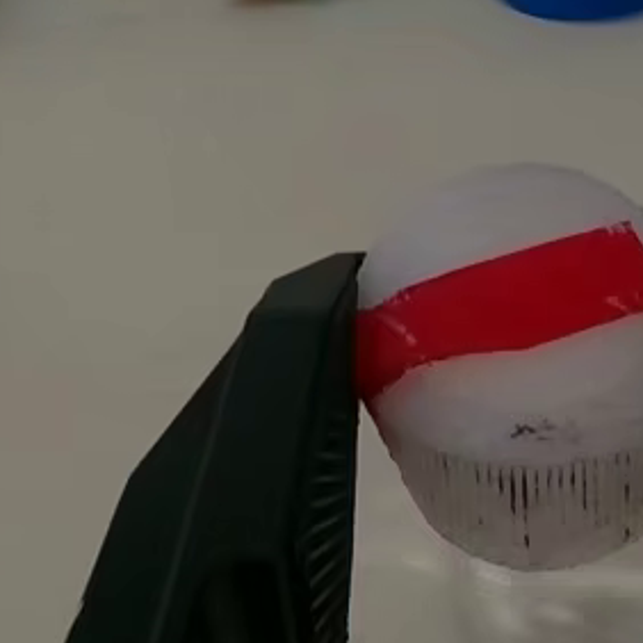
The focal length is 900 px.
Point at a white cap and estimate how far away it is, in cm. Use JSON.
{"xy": [532, 361], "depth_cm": 7.5}
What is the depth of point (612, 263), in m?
0.080
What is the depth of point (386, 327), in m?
0.081
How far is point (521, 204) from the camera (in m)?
0.088
